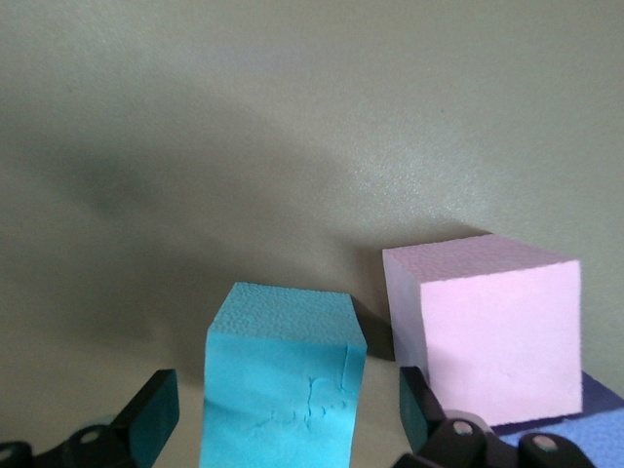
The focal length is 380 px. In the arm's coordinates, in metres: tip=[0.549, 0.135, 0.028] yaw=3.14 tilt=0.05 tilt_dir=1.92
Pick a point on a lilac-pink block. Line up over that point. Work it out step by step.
Lilac-pink block: pixel (486, 306)
Spot straight below the gripper: (289, 372)
Error right in the image: about 0.073 m
Error up in the image: about 0.037 m
Image right, in the arm's axes = (cos(yaw), sin(yaw)) = (cos(3.14), sin(3.14)) = (-1.000, 0.002)
Image up, in the arm's axes = (-sin(yaw), cos(yaw)) = (-0.002, -1.000)
Move = error right * image right + error up * image up = 0.073 * (-1.000, 0.002) + 0.037 * (-0.002, -1.000) = (-0.073, -0.037) m
Target = tip + move = (0.549, 0.135) + (-0.073, -0.037) = (0.476, 0.098) m
Distance to move = sqrt((-0.073)^2 + (-0.037)^2) = 0.082 m
Lined up to begin with (within 0.02 m)? 0.082 >= 0.02, so no
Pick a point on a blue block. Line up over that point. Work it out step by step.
Blue block: pixel (287, 348)
Spot straight below the gripper: (289, 372)
Error right in the image: about 0.001 m
Error up in the image: about 0.023 m
Image right, in the arm's axes = (cos(yaw), sin(yaw)) = (cos(3.14), sin(3.14)) = (-1.000, 0.002)
Image up, in the arm's axes = (-sin(yaw), cos(yaw)) = (-0.002, -1.000)
Move = error right * image right + error up * image up = 0.001 * (-1.000, 0.002) + 0.023 * (-0.002, -1.000) = (-0.001, -0.023) m
Target = tip + move = (0.549, 0.135) + (-0.001, -0.023) = (0.548, 0.112) m
Distance to move = sqrt((-0.001)^2 + (-0.023)^2) = 0.023 m
Lined up to begin with (within 0.02 m)? 0.023 >= 0.02, so no
